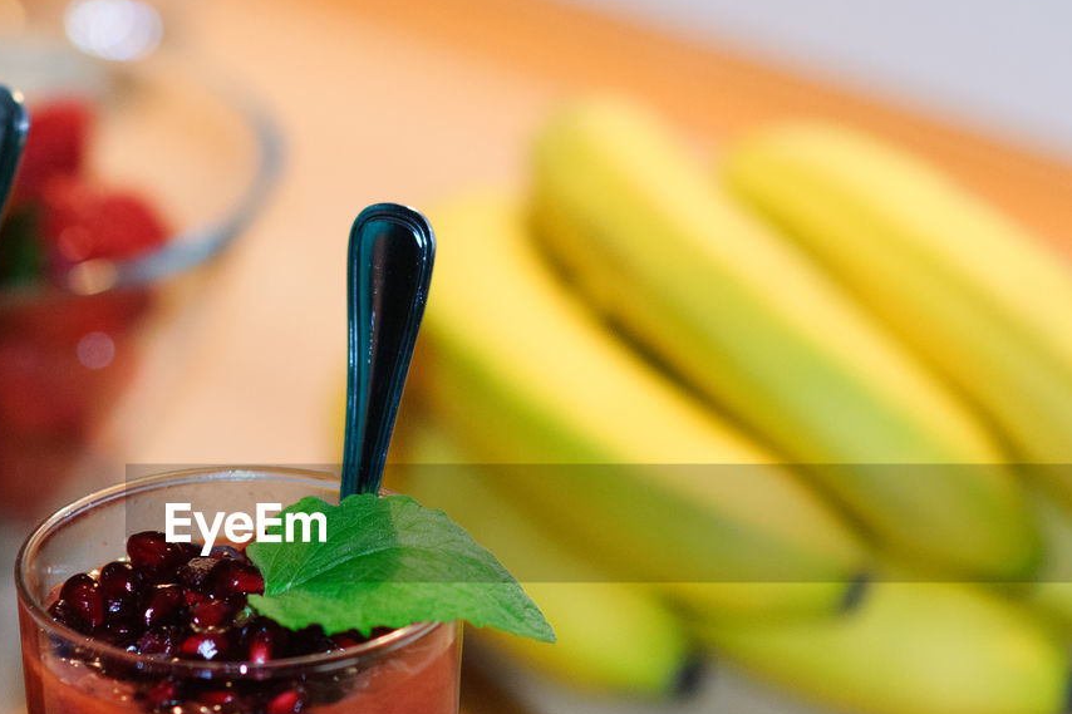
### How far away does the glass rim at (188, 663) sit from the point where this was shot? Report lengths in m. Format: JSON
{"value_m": 0.385}

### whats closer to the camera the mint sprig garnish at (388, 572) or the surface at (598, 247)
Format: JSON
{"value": "mint sprig garnish at (388, 572)"}

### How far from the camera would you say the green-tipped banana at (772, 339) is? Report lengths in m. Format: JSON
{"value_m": 0.570}

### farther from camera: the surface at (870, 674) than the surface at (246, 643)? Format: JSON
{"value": true}

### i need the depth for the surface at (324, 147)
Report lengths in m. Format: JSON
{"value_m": 0.847}

